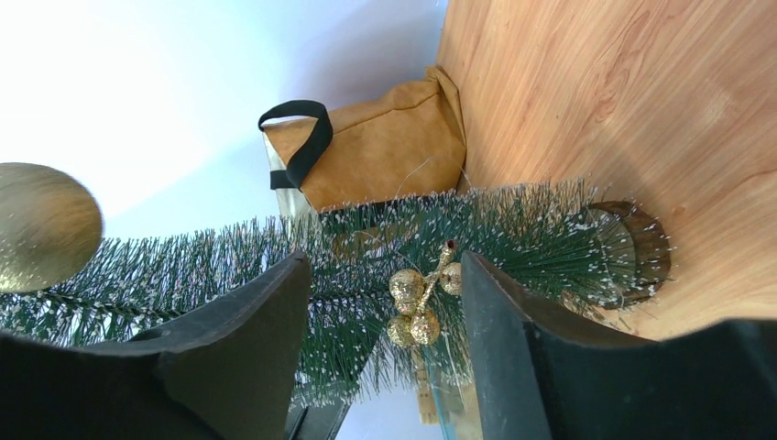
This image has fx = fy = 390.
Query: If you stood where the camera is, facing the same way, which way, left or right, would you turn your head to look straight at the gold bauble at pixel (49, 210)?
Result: Left
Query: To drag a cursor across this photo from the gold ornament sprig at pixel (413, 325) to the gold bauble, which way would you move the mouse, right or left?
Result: Left
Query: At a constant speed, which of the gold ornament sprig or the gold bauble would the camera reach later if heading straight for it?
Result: The gold ornament sprig
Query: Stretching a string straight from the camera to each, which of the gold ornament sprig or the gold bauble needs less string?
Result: The gold bauble
